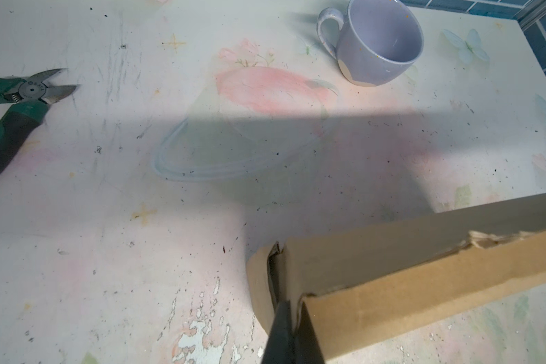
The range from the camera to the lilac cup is 0.368 metres.
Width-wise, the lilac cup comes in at 0.125 metres.
